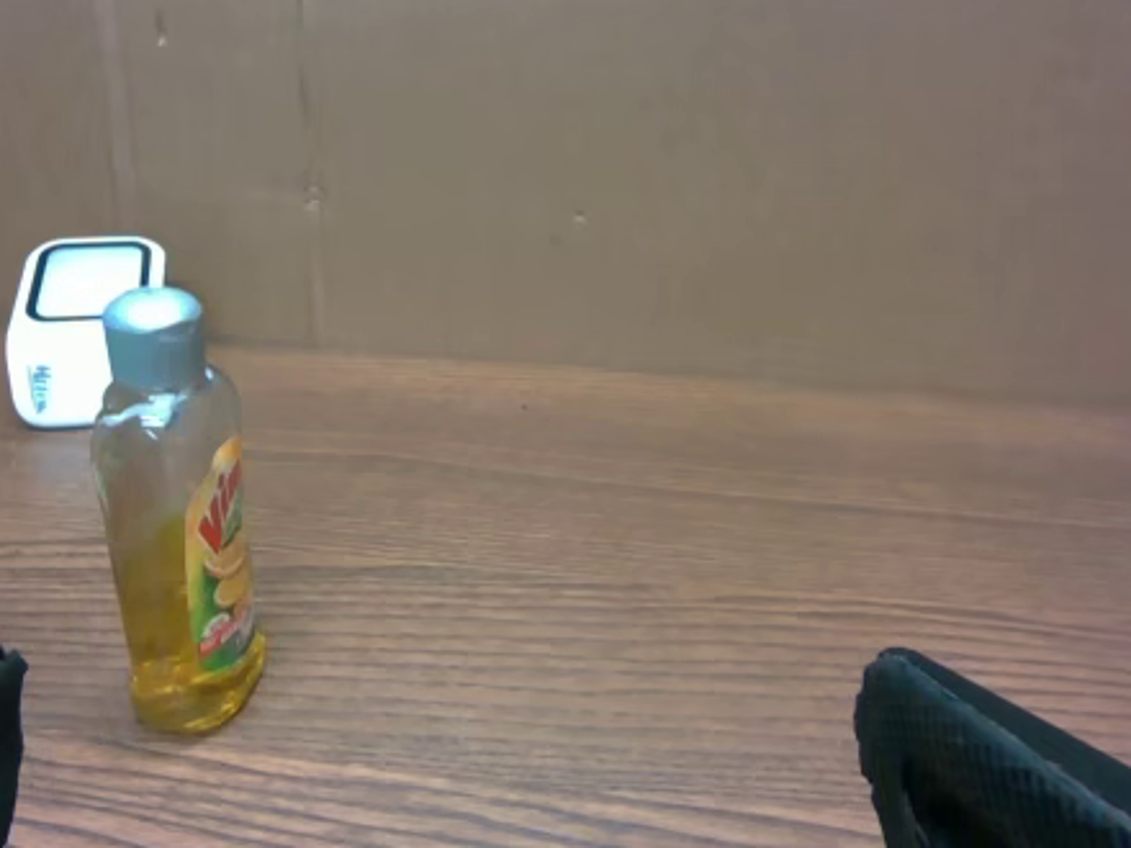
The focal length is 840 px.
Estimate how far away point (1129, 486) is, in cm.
50.3
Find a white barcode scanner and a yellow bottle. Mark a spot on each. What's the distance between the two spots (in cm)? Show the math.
White barcode scanner: at (83, 271), depth: about 54.7 cm
Yellow bottle: at (168, 422), depth: about 27.0 cm
Offset across the image: about 17.6 cm
Depth offset = 54.7 - 27.0 = 27.7 cm
Distance = sqrt(offset across the image^2 + depth offset^2) = sqrt(17.6^2 + 27.7^2) = 32.8 cm
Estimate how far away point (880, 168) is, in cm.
54.9
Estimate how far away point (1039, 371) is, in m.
0.59
